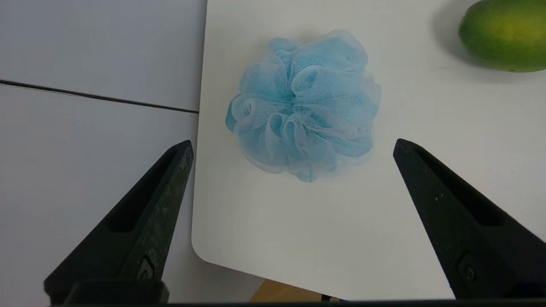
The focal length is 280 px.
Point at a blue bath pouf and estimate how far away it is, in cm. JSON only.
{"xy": [303, 107], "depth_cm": 21.4}
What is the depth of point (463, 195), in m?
0.09
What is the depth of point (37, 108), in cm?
19.3
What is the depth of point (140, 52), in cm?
27.3
